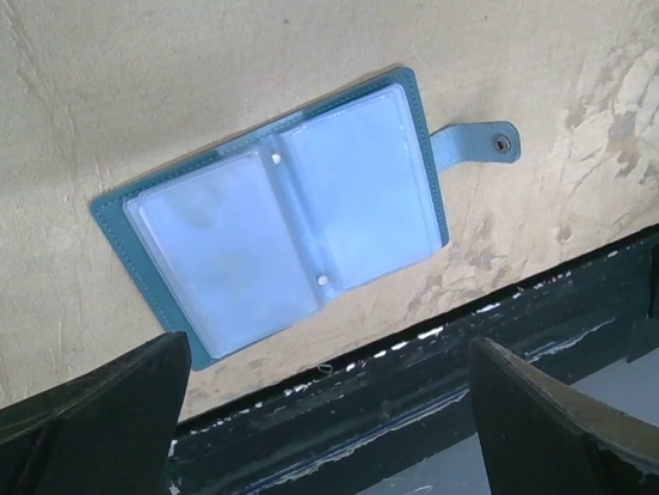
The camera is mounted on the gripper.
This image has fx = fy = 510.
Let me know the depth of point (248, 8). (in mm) Its depth is about 212 mm.
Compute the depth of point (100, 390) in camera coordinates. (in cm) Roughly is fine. It's roughly 10 cm from the lens.
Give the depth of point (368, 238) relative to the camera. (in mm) Point (368, 238) sits about 266 mm away.
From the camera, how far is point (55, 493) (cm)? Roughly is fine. Estimated at 8 cm.
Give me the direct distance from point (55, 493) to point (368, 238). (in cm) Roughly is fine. I'd say 20 cm.
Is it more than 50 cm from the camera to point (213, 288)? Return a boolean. False
